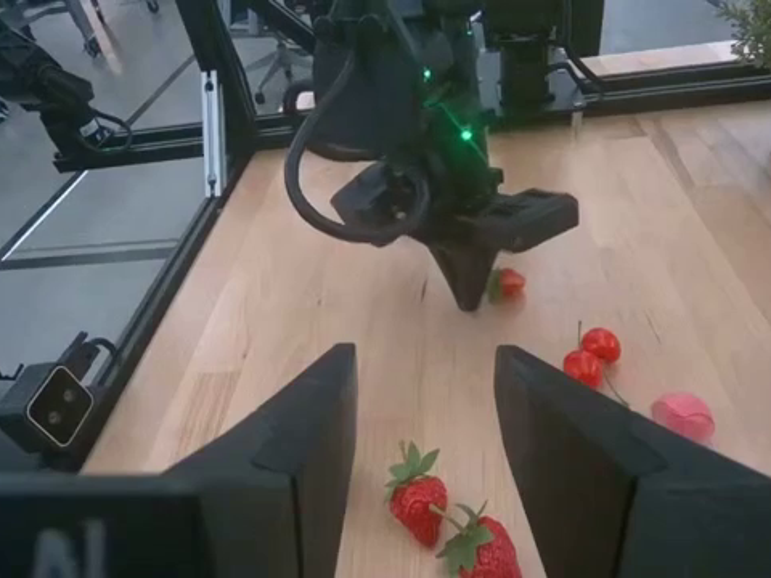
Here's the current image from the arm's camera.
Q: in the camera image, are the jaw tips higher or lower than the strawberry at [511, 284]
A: lower
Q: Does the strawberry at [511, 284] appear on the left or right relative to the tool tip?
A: right
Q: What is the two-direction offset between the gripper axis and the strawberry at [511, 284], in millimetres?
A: right 92, down 88
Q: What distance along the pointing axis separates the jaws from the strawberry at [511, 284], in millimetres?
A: 292
